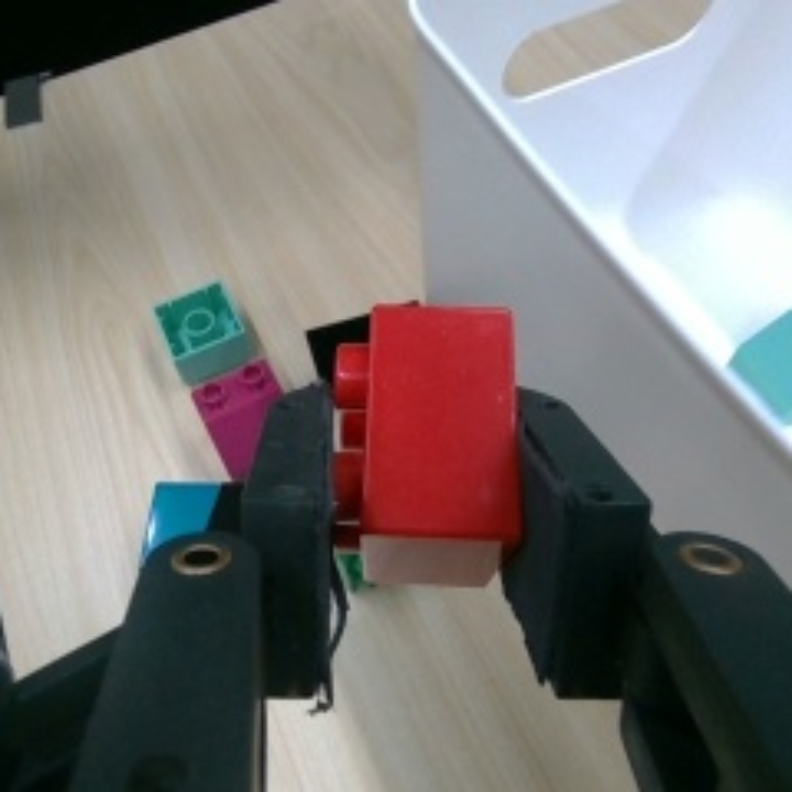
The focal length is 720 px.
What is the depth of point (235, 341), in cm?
29.2
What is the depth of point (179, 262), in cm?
34.6
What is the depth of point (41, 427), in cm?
30.3
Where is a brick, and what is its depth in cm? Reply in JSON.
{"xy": [440, 437], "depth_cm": 9.3}
